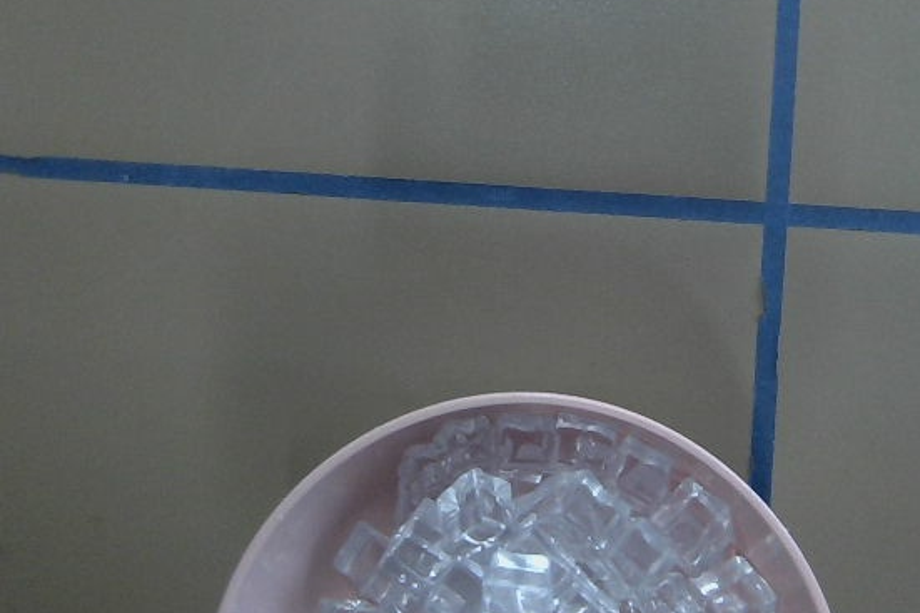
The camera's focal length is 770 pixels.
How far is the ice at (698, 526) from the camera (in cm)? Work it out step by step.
Real size ≈ 2.9 cm
Edge pixels: (676, 491), (720, 560)
Size in the image = √((720 - 676)² + (560 - 491)²) = 82 px
Distance = focal length × real size / size in the image = 770 × 2.9 / 82 = 27.2 cm
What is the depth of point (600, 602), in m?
0.279
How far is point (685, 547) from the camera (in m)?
0.280
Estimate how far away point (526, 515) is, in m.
0.284
